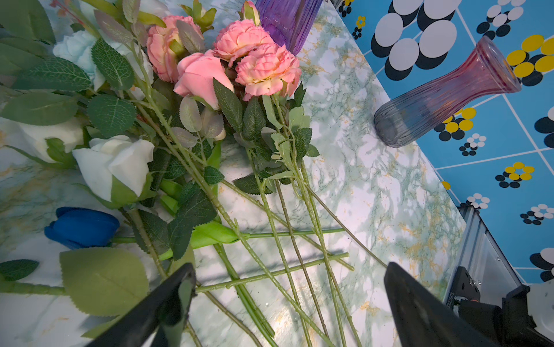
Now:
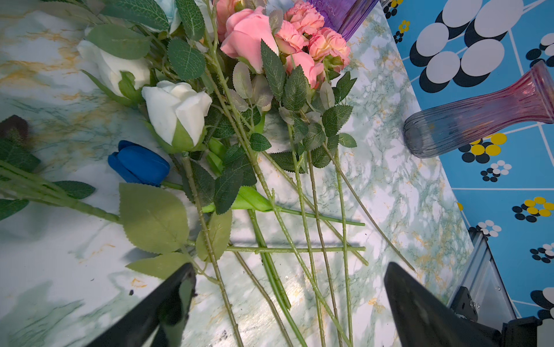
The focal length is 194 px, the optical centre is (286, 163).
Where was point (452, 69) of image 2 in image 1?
[413, 55]
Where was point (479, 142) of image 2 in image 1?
[452, 119]
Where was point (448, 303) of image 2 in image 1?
[447, 288]
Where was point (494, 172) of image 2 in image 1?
[471, 145]
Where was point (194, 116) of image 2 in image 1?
[132, 168]
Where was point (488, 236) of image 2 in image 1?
[479, 209]
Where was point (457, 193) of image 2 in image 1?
[441, 172]
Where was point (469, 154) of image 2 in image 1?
[445, 132]
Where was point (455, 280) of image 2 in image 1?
[451, 262]
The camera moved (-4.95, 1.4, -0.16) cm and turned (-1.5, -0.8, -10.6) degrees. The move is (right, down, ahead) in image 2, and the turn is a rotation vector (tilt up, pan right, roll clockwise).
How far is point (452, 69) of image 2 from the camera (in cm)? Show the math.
In image 1: (413, 55)
Lens distortion: small, but non-square pixels can throw off triangulation
Depth by eye ≈ 54.0 cm
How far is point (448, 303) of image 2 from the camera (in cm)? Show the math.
In image 1: (447, 288)
Lens distortion: small, but non-square pixels can throw off triangulation
Depth by eye ≈ 40.7 cm
